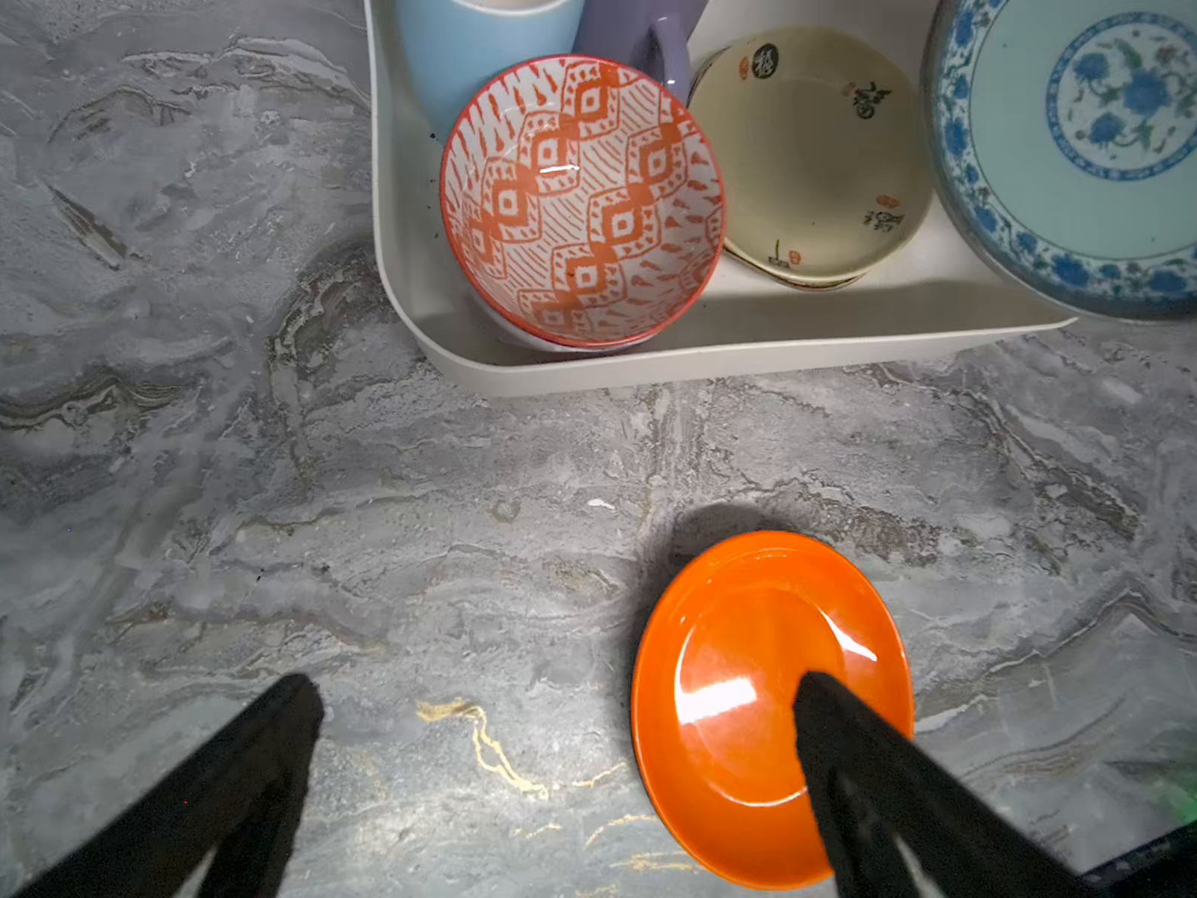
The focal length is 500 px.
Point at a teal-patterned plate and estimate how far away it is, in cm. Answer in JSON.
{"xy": [1106, 114], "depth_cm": 17.8}
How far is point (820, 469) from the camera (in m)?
0.298
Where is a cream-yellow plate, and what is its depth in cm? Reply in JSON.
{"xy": [803, 107], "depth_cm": 31.4}
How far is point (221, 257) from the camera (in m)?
0.257
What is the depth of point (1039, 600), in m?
0.309
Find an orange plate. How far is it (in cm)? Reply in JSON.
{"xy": [773, 609], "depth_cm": 26.7}
